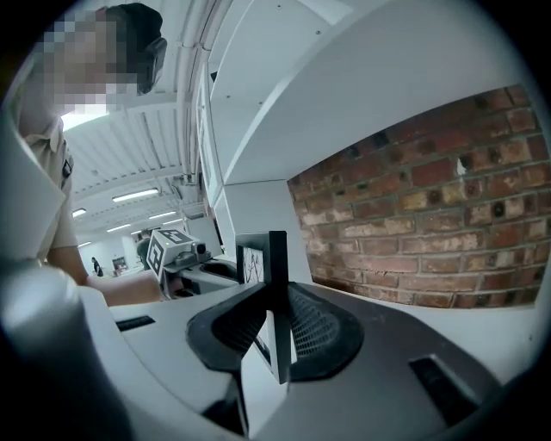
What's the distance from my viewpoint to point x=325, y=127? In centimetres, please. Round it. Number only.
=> 19
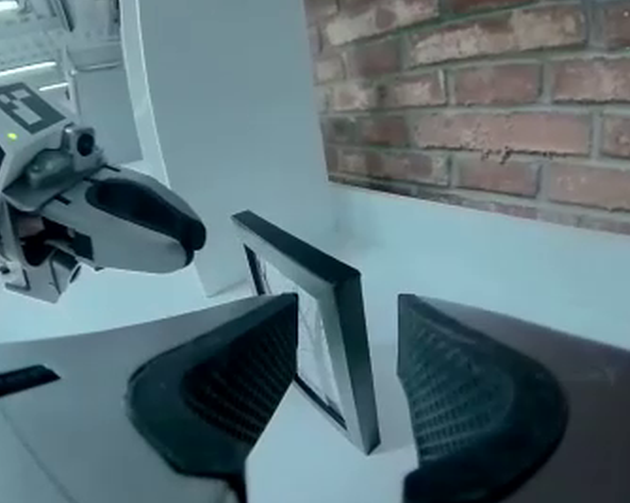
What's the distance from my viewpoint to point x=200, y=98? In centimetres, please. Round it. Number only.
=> 28
